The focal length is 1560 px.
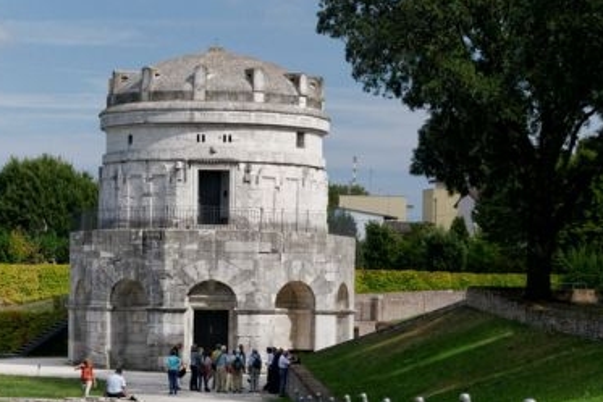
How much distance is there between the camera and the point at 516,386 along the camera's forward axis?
30.2 metres

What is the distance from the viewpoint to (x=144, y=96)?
65158mm

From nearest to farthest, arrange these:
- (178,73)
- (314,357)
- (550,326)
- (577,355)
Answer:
(577,355) → (550,326) → (314,357) → (178,73)

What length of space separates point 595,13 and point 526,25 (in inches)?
70.5

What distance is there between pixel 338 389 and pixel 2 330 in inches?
1311

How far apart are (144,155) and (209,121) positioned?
3.10 m

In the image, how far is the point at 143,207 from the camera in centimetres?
6447

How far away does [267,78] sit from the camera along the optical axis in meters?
66.2

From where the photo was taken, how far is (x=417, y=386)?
36348 mm

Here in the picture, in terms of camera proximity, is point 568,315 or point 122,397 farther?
point 122,397

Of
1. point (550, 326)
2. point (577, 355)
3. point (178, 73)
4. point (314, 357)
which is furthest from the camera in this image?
point (178, 73)

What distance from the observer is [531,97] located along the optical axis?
40030mm

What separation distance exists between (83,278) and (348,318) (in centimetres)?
1132

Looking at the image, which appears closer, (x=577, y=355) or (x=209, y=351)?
(x=577, y=355)

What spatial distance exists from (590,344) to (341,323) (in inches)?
1277

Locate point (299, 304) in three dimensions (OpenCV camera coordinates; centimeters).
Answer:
(-7, 429, 6455)

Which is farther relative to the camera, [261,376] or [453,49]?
[261,376]

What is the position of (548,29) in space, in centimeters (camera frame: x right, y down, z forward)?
(589, -409, 3776)

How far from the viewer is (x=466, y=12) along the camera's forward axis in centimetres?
4017

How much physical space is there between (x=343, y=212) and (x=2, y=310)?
55.6 feet

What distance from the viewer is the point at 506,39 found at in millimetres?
39173

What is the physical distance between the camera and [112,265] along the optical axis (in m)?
62.3

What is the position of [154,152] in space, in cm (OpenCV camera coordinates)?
(-610, -202, 6444)
